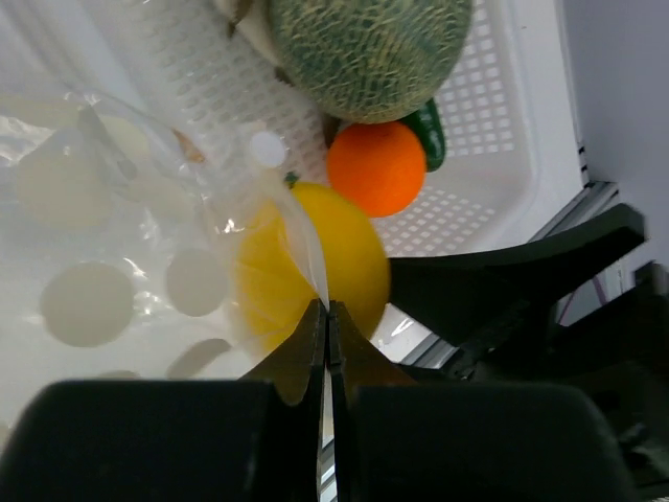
What's the camera depth reading for point x=418, y=236? I need it in inches. A rough figure will do.
approx. 14 inches
What's the z-distance of point x=377, y=108 from the camera? I need it in inches. A rough figure will do.
approx. 9 inches
Measure how far point x=377, y=108 and point x=183, y=452 are from each other. I need it in inches. A rough figure will do.
approx. 9 inches
How far from the camera would you say point x=183, y=452 is? I need it in inches. A rough figure will do.
approx. 1 inch
What depth would a depth sensor at the camera report for point x=389, y=338? I need it in inches. A rough figure will do.
approx. 17 inches
